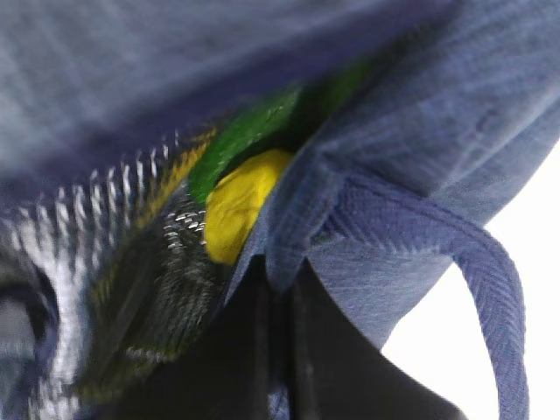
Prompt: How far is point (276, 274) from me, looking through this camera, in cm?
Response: about 10.4 cm

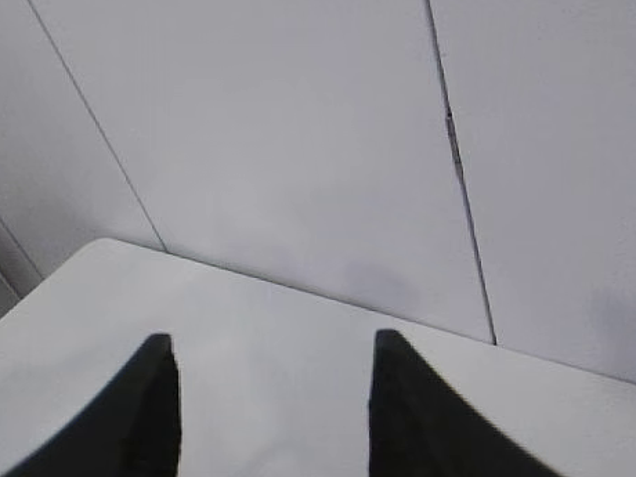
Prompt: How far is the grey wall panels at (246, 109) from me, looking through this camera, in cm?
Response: about 52.1 cm

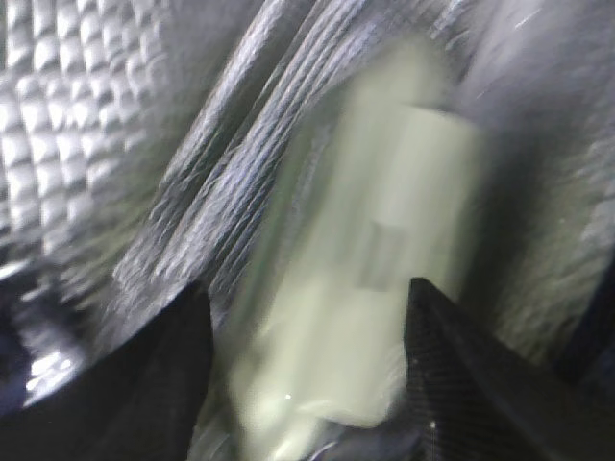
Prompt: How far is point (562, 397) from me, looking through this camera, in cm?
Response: about 7.1 cm

